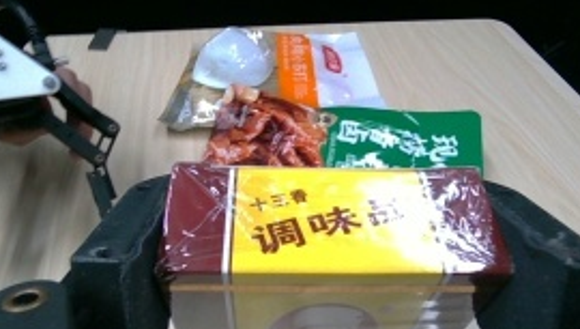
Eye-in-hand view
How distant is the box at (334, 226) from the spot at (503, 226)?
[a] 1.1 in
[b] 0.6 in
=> [a] 1.1 in
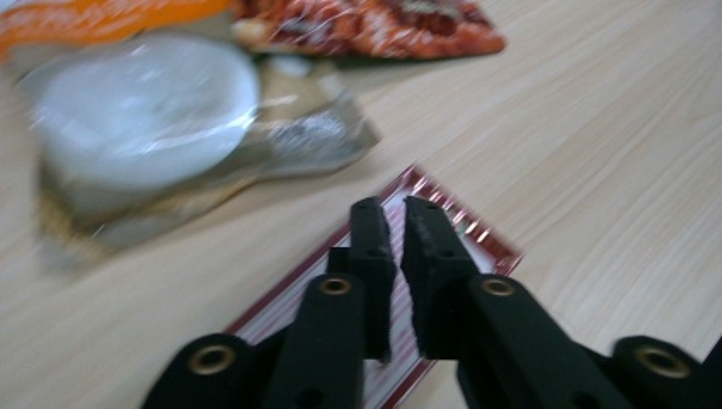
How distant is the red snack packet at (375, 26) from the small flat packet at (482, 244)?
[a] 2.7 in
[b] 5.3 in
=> [b] 5.3 in
